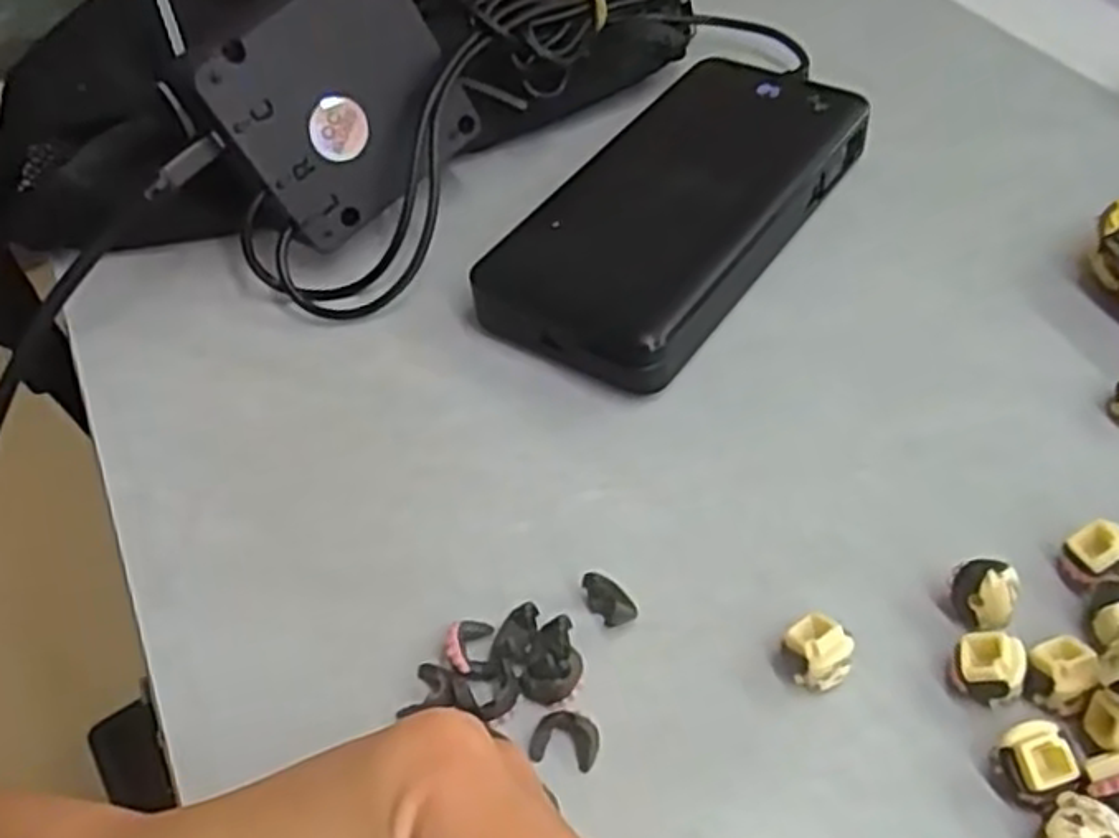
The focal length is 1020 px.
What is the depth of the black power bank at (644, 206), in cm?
35.9
